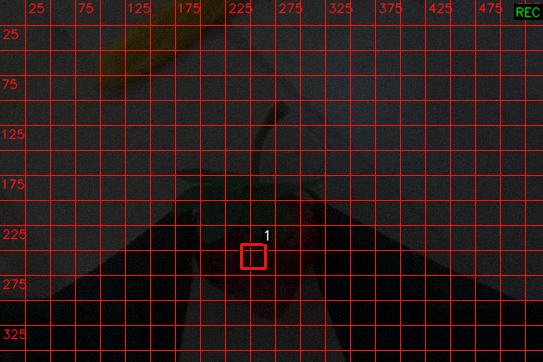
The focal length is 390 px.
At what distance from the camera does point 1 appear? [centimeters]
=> 8.9 cm
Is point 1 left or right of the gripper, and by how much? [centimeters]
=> left by 0.2 cm
